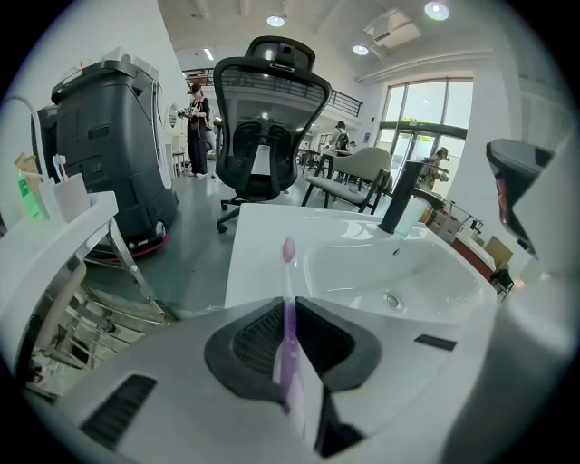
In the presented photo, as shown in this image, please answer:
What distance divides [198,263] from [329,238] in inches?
28.24

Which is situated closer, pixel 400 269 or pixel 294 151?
pixel 400 269

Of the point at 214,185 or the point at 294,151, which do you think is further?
the point at 214,185

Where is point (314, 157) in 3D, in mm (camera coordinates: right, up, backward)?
(788, 2226, -3783)

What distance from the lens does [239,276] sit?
0.14 m

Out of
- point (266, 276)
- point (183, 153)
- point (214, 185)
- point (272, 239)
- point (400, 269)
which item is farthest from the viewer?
point (183, 153)

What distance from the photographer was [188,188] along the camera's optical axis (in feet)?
4.97

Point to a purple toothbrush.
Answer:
(288,272)

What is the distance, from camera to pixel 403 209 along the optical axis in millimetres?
272

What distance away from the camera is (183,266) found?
60.3cm

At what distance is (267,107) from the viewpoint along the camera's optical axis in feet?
1.59

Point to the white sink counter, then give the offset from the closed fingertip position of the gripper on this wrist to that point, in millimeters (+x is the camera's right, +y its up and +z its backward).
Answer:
[257,250], offset (-48, 28, -64)

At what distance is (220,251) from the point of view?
2.501ft

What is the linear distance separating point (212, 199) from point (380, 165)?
155.4 centimetres

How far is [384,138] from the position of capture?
12.347ft

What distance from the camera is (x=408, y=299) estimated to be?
27.6 centimetres

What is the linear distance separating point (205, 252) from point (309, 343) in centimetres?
82.1

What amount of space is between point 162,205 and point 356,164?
143.6 cm

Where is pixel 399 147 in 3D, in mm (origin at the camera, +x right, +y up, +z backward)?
(3704, 2813, -3402)
